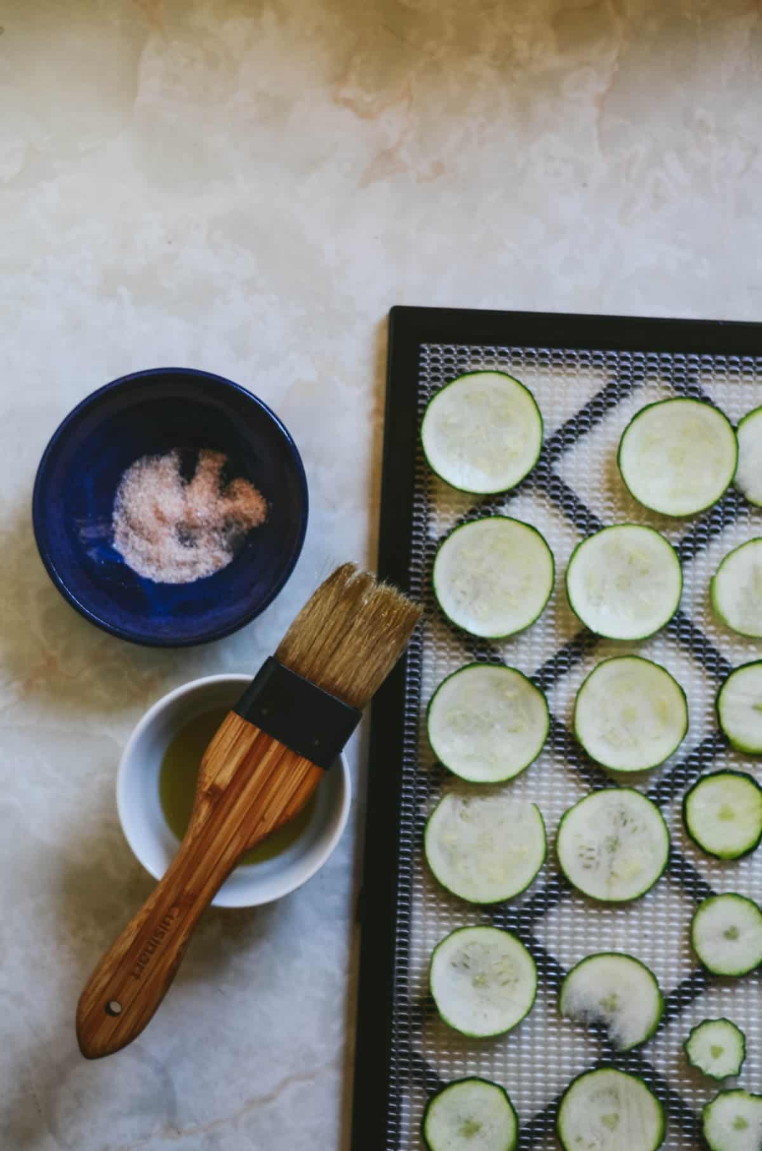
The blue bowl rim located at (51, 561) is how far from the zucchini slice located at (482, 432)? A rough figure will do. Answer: It's about 18 cm.
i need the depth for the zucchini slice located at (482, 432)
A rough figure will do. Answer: The camera is 58 cm from the zucchini slice located at (482, 432).
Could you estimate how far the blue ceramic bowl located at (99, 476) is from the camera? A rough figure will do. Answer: Somewhere near 57 cm.
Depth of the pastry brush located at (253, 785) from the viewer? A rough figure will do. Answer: The camera is 53 cm from the pastry brush located at (253, 785).
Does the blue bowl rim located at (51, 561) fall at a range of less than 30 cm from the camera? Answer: Nope
